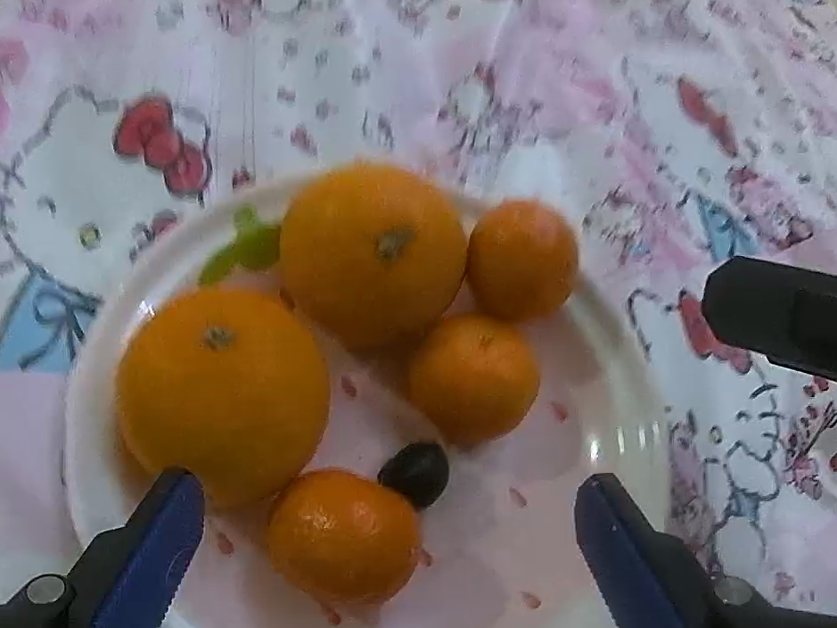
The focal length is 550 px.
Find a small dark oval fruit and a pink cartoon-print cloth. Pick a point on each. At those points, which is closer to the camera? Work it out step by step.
Small dark oval fruit: at (413, 473), depth ~ 16.6 cm
Pink cartoon-print cloth: at (45, 26), depth ~ 21.0 cm
Comparison: 16.6 < 21.0
Answer: small dark oval fruit
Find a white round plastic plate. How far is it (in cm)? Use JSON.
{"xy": [615, 330], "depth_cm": 19.7}
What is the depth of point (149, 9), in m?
0.238
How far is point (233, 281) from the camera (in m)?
0.190
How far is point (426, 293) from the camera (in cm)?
17.0
